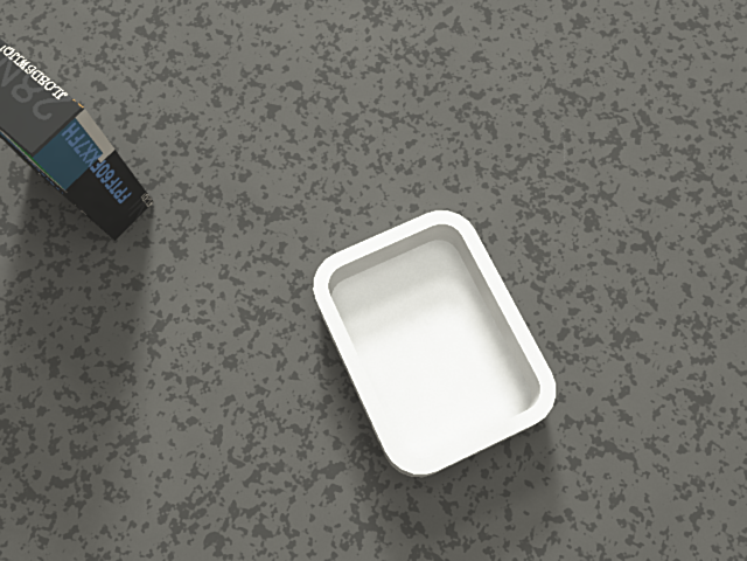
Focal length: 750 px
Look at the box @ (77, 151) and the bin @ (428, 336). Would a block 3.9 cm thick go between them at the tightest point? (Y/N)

Y

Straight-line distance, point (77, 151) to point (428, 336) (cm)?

15.0 cm

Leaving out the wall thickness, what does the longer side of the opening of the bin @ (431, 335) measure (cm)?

8.1 cm

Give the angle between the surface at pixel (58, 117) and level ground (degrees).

1 degree

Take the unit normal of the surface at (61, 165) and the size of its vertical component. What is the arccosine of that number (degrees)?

90 degrees

